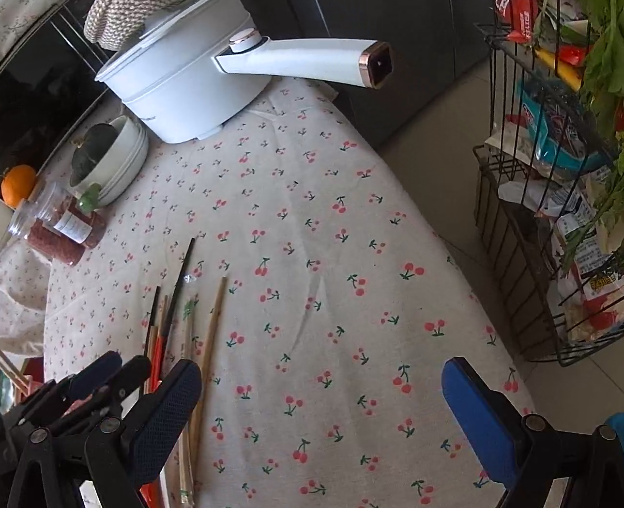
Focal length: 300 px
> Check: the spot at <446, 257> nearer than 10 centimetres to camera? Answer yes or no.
no
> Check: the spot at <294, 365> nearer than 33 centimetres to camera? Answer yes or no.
yes
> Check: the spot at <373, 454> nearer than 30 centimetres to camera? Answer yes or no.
yes
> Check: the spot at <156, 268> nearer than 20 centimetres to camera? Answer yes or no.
no
